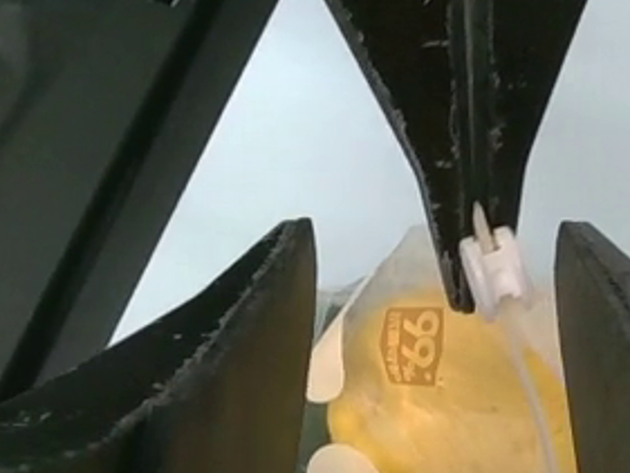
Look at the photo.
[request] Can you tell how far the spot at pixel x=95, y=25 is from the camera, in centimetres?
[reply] 46.1 cm
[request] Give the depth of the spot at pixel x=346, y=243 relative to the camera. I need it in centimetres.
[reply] 42.9 cm
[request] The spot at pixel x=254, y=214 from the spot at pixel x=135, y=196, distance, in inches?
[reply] 2.3 in
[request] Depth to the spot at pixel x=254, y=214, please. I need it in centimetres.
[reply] 43.7 cm
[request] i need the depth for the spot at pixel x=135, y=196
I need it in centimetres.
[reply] 44.5 cm
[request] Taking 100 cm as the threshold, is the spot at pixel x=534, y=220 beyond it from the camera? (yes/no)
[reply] No
